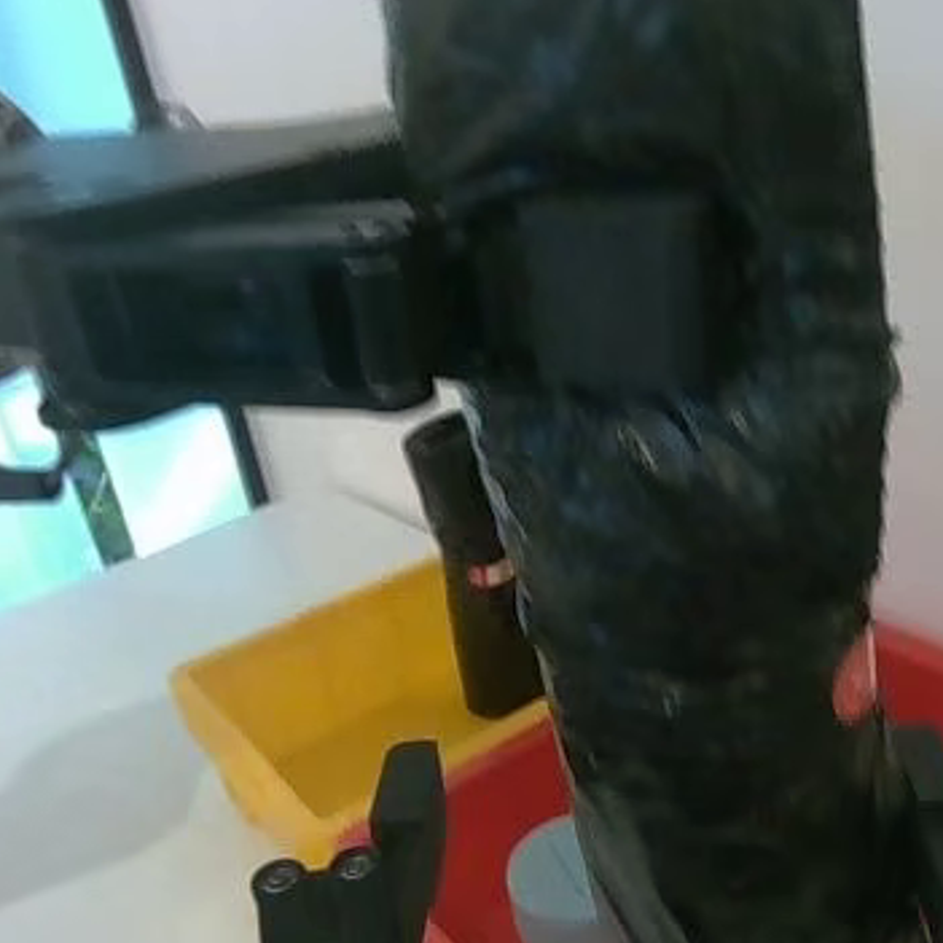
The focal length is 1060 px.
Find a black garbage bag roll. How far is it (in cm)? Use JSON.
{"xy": [675, 41], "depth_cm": 11.1}
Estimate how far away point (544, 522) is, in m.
0.13
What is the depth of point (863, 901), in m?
0.15
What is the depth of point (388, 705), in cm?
58.4
